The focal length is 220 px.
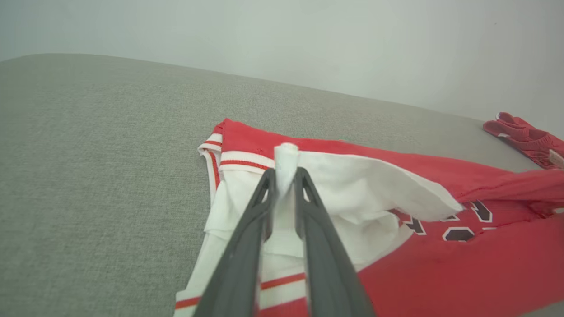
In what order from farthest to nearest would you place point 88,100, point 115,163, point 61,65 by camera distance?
point 61,65 > point 88,100 > point 115,163

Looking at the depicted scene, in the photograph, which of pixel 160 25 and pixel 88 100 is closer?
pixel 88 100

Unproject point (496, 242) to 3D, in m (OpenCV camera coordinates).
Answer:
(0.197, 0.077, 0.189)

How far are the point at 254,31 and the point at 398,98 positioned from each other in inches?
17.78

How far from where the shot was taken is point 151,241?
144 millimetres

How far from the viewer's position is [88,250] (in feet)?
0.428

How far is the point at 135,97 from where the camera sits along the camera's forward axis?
258 mm

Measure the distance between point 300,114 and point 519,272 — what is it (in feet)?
0.905

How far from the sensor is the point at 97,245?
0.134m

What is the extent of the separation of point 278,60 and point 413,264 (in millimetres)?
530

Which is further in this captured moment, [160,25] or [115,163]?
[160,25]

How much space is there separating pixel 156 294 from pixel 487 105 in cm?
99.2

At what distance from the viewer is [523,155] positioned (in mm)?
407

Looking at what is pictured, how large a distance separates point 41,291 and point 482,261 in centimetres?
30.9

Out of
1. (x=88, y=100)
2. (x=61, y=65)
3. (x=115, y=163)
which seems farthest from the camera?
(x=61, y=65)

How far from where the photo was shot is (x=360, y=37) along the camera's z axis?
1.800ft

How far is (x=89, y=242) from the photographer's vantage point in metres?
0.134

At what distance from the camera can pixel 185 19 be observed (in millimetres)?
485

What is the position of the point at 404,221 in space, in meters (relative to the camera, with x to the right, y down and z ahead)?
(0.105, 0.054, 0.184)

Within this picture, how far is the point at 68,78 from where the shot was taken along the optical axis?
10.58 inches

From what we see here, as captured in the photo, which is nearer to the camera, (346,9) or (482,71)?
(346,9)

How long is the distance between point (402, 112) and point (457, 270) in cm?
34.6

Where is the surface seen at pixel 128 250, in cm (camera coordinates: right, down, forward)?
(-9.9, 5.9, 13.6)
